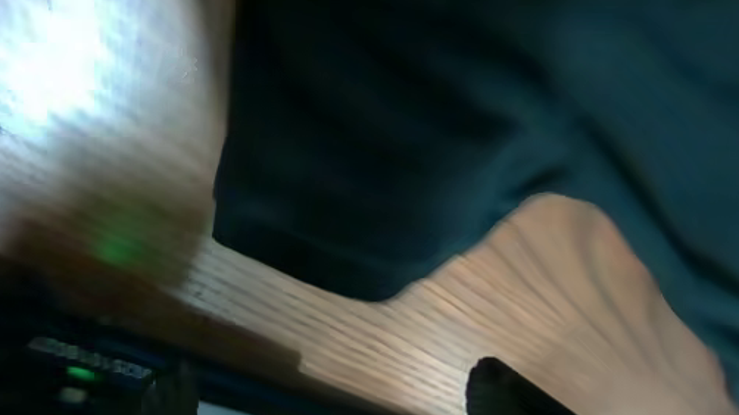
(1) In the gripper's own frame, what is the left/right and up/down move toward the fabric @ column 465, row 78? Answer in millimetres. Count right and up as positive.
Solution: 48, 41
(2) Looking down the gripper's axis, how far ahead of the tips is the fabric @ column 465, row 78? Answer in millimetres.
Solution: 104
